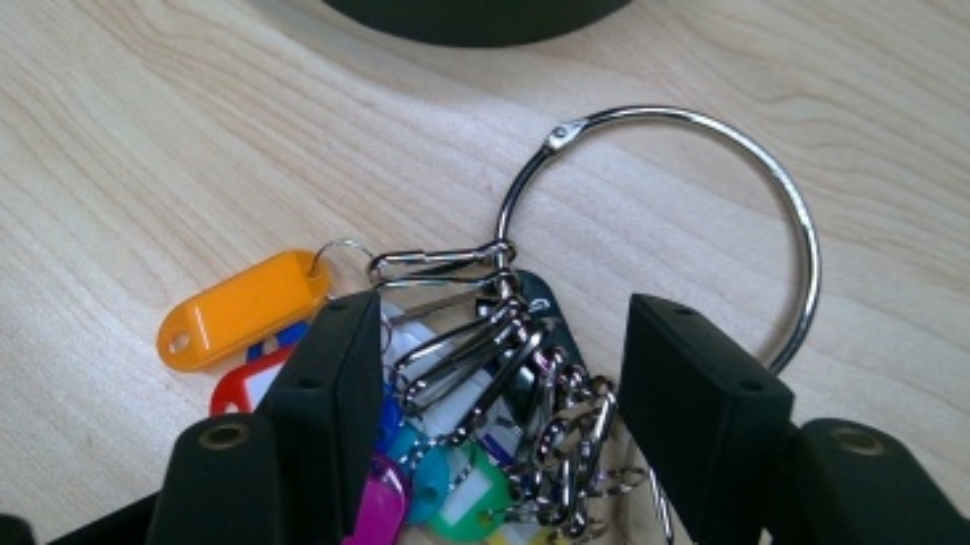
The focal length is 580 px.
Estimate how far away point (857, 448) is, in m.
0.066
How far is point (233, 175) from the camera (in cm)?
15.9
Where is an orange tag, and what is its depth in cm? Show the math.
Pixel: (273, 297)
Opposite edges: (160, 350), (326, 269)
Size in pixels = sqrt((326 - 160)^2 + (350 - 269)^2) = 185 px
Real size ≈ 4.7 cm
Distance = focal length * real size / size in pixels = 580 * 4.7 / 185 = 14.7 cm
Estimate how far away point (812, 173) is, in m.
0.161
